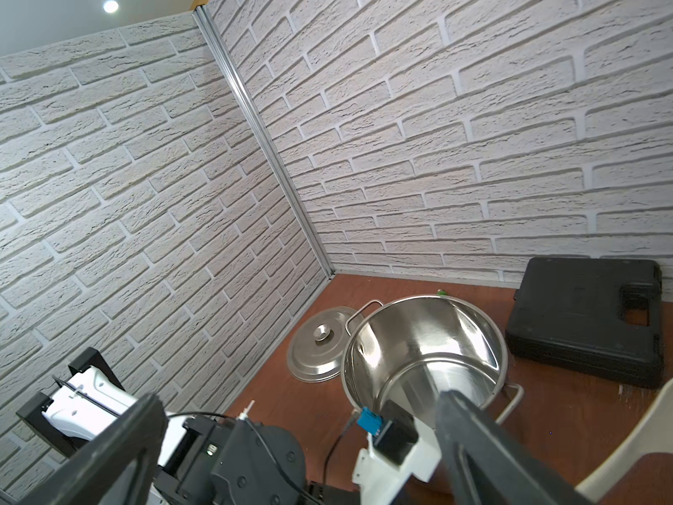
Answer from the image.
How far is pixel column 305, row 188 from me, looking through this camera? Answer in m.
1.000 m

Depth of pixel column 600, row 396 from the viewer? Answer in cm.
50.9 cm

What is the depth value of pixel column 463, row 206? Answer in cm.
73.3 cm

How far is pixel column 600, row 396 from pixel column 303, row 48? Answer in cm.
88.8 cm

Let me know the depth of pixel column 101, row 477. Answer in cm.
5.8 cm

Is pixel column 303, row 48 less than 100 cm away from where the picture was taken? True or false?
True

